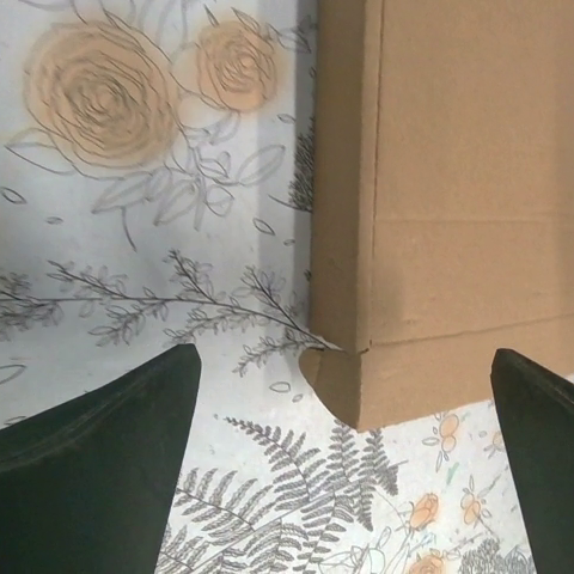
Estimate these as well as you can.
Which is it in the photo: is the box at [495, 114] to the left or to the right of the floral cloth at [79, 144]?
=> right
Advancing 7 cm: do the gripper fingertips stop short of the box at [495, 114]? Answer yes or no.
=> yes
